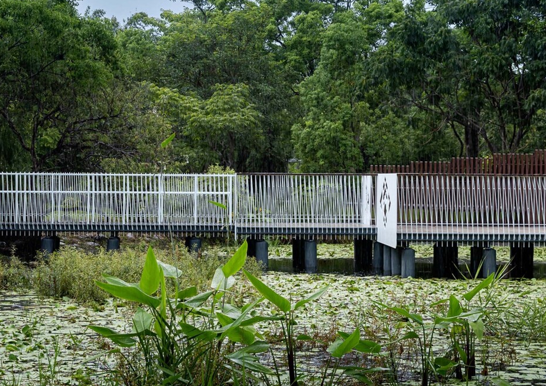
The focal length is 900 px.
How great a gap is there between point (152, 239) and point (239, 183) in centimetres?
335

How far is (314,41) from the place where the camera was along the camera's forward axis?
33189 millimetres

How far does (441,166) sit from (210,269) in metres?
7.04

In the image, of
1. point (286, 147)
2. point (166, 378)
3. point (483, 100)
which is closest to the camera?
point (166, 378)

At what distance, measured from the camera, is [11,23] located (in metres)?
20.4

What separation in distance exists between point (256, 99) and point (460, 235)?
16.2 meters

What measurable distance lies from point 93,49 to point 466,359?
701 inches

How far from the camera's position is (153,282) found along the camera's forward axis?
434 centimetres

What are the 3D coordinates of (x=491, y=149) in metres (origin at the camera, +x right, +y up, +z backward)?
(6.88, 1.39, -28.57)

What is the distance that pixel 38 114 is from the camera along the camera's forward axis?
73.3 ft

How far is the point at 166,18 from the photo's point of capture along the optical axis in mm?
38093

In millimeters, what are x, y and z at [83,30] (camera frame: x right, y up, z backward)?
(-4662, 4000, -21791)

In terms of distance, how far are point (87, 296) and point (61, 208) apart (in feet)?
28.5

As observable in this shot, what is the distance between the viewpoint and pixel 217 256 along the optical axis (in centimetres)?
1388

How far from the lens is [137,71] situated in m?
32.3

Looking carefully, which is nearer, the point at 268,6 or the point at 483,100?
the point at 483,100

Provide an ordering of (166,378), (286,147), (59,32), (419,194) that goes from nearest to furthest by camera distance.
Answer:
1. (166,378)
2. (419,194)
3. (59,32)
4. (286,147)

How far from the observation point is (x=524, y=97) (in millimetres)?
25485

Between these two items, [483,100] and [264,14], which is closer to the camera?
[483,100]

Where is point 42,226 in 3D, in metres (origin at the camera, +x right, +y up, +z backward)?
(-4.88, -0.70, -18.84)

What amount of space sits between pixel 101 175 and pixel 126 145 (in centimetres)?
382

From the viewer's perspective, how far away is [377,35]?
28.8 metres

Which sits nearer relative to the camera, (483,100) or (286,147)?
(483,100)
